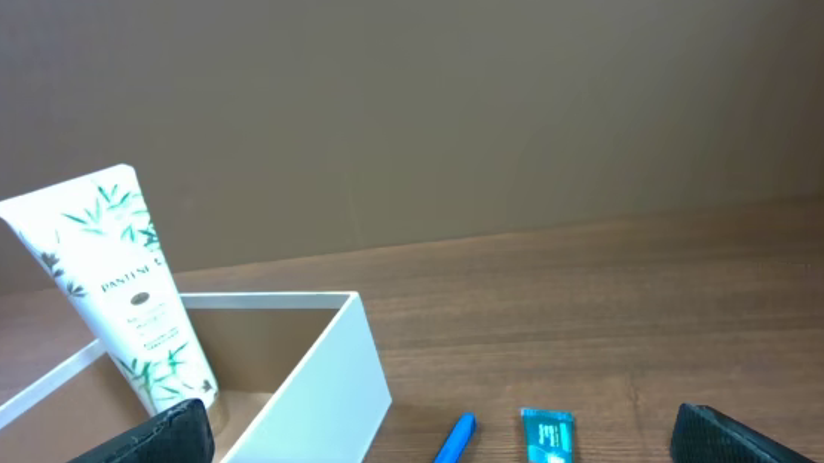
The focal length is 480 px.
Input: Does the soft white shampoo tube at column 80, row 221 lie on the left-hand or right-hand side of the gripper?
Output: left
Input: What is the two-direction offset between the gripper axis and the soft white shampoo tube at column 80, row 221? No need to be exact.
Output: left: 23 cm / down: 4 cm
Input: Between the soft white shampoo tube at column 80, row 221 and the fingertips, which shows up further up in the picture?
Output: the soft white shampoo tube at column 80, row 221
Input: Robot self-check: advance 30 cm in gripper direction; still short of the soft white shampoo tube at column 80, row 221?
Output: nope
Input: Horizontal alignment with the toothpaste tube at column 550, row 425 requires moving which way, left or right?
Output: right
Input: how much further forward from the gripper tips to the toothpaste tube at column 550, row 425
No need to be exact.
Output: around 17 cm
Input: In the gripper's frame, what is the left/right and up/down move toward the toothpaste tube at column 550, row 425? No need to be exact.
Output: right: 6 cm / down: 17 cm
